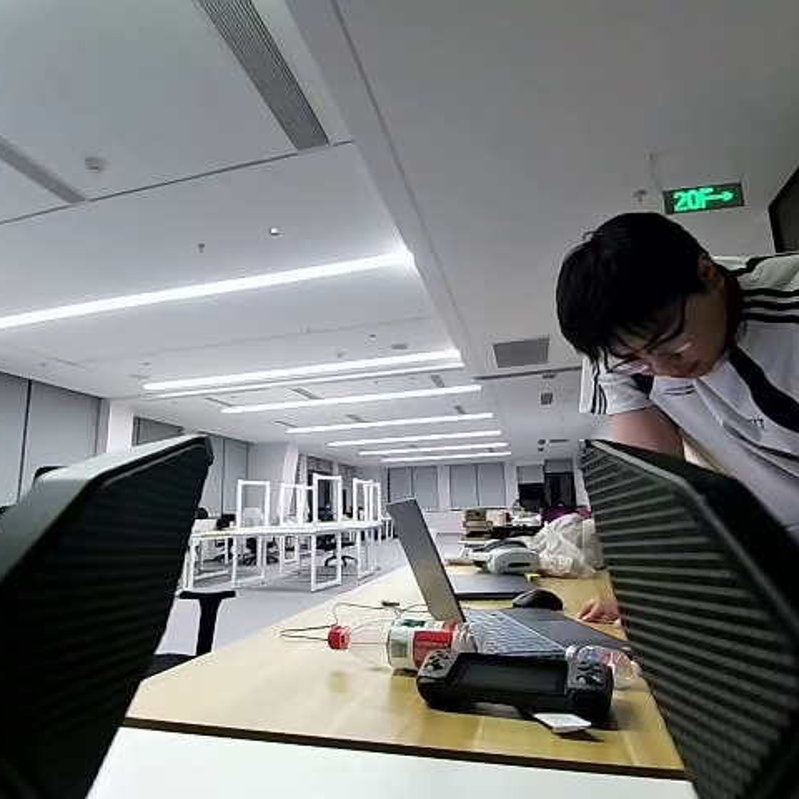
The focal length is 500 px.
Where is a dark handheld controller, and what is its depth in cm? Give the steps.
Position in the image: (455, 681)
Endpoints: (416, 677), (610, 693)
Apparent size = √((610 − 416)² + (693 − 677)²) = 195 px
Physical size ≈ 19.7 cm
Distance = focal length × physical size ÷ apparent size = 500 × 19.7 ÷ 195 = 50.5 cm
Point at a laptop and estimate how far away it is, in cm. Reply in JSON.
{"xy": [506, 640], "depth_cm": 75.6}
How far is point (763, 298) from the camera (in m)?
0.752
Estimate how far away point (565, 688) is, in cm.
51.0
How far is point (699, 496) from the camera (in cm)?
6.5
